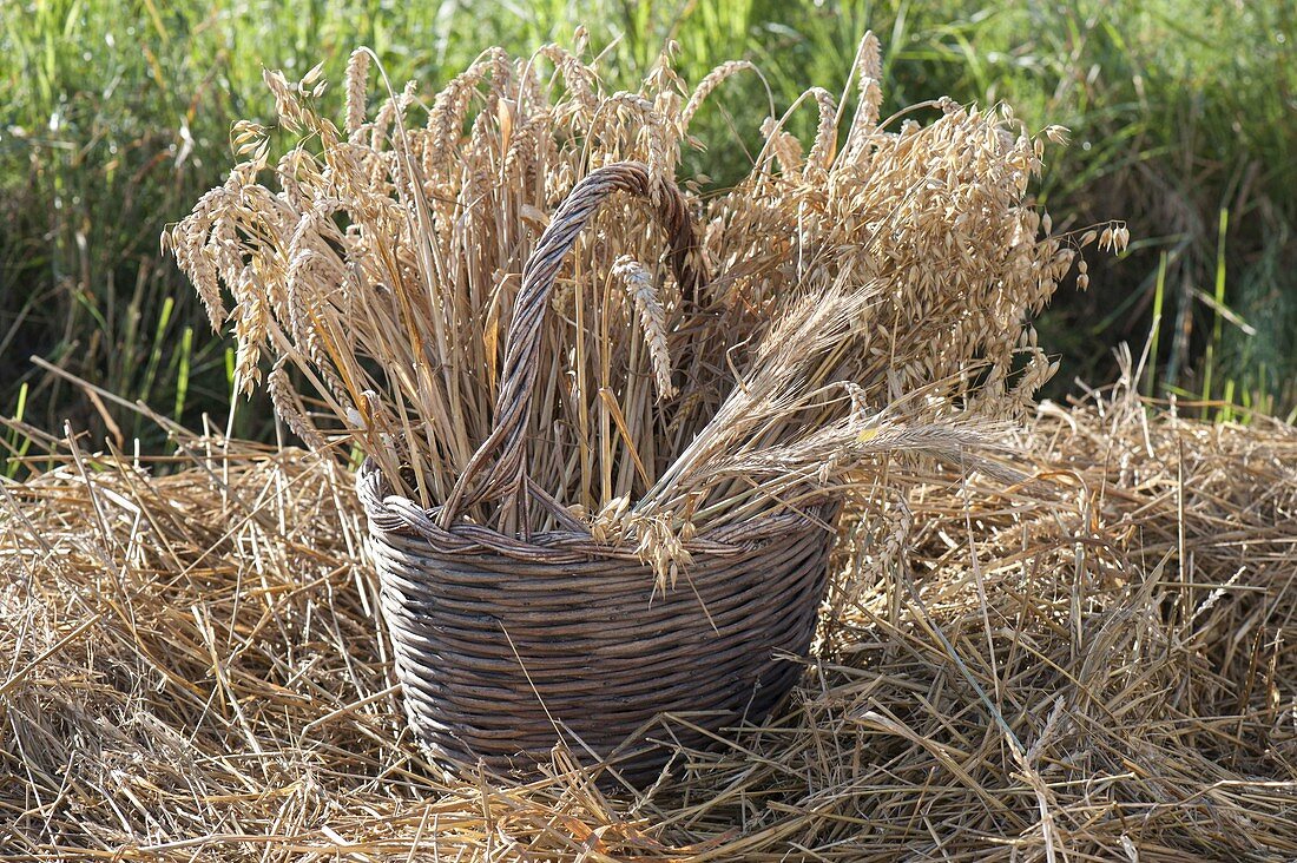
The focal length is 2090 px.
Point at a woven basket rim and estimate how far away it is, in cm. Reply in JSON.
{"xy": [558, 542], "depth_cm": 153.1}
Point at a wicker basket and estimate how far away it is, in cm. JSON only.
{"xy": [574, 590], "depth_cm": 156.0}
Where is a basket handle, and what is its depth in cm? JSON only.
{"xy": [533, 329], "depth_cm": 150.7}
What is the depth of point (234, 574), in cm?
197.5
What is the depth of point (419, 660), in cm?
165.1
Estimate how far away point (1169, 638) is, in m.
1.79
